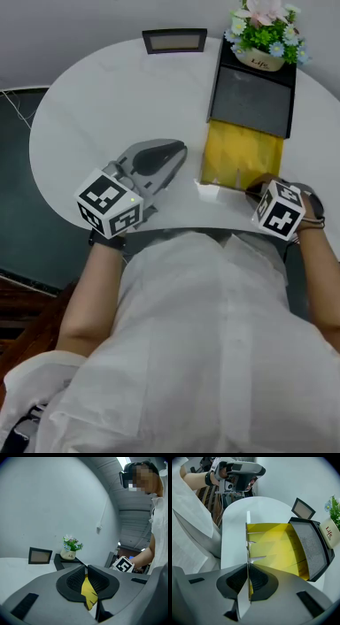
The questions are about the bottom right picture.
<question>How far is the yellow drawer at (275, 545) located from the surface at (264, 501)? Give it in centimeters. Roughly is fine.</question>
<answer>About 40 centimeters.</answer>
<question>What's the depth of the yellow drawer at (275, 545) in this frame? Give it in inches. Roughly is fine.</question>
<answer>About 7 inches.</answer>
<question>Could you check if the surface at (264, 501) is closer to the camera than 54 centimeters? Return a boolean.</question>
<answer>True</answer>
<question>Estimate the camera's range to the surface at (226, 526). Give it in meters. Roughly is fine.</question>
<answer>About 0.23 meters.</answer>
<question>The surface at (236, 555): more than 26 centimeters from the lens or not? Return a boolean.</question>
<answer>False</answer>
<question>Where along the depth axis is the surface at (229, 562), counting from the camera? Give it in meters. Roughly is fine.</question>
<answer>About 0.15 meters.</answer>
